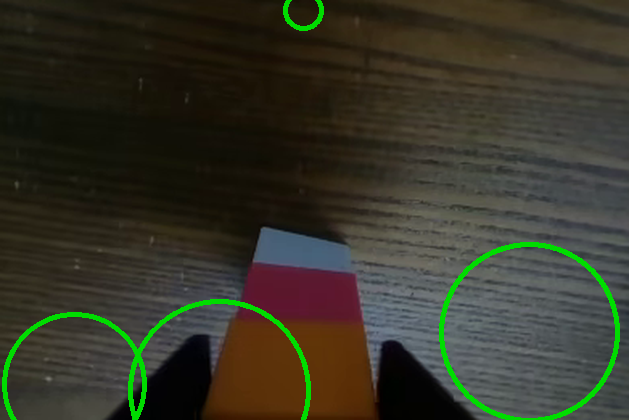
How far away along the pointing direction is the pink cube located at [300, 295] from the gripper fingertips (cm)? 1.6 centimetres
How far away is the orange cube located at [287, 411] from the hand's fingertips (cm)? 2.1 centimetres
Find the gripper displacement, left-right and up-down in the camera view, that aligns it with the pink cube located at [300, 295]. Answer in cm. right by 0.1 centimetres, then up by 0.5 centimetres
